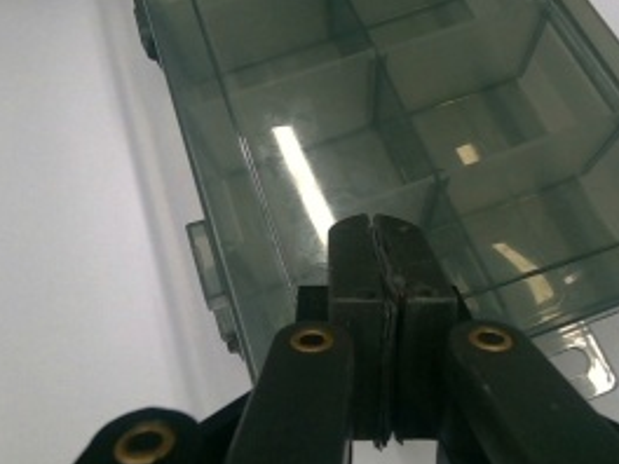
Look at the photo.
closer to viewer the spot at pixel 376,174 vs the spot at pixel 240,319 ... the spot at pixel 240,319
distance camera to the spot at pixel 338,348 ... 0.070 m
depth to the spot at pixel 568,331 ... 0.129 m
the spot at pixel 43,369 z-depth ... 0.177 m
